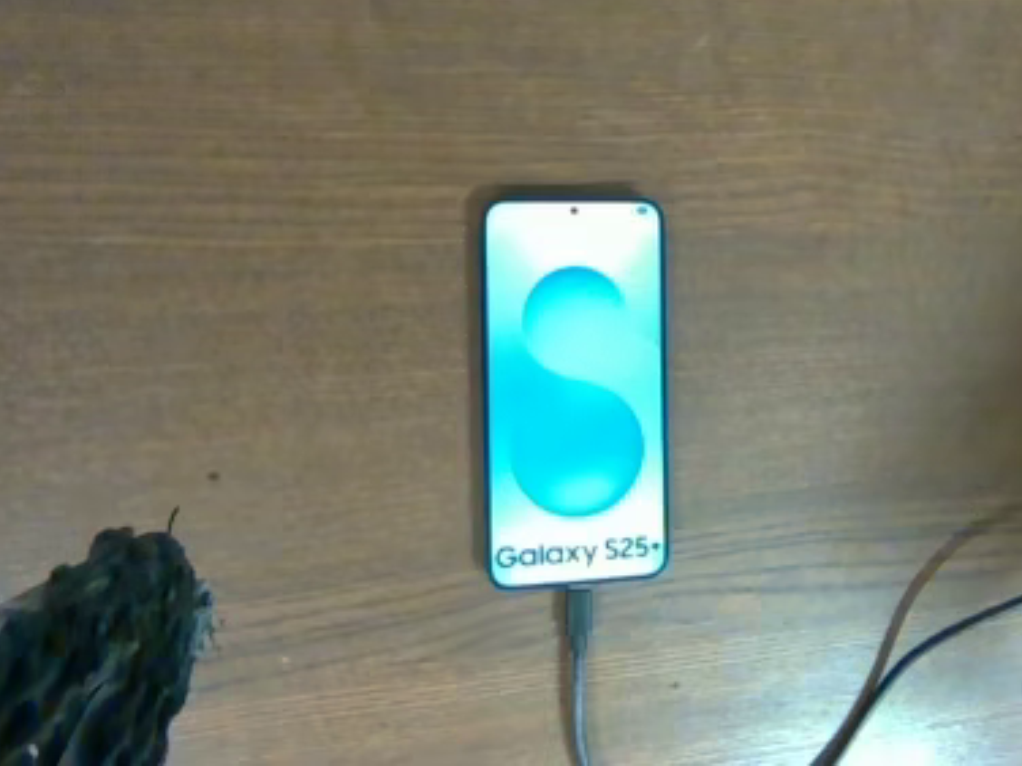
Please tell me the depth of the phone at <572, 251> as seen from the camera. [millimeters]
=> about 362 mm
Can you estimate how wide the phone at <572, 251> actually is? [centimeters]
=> about 7.4 cm
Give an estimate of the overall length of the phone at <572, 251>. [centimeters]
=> about 15.7 cm
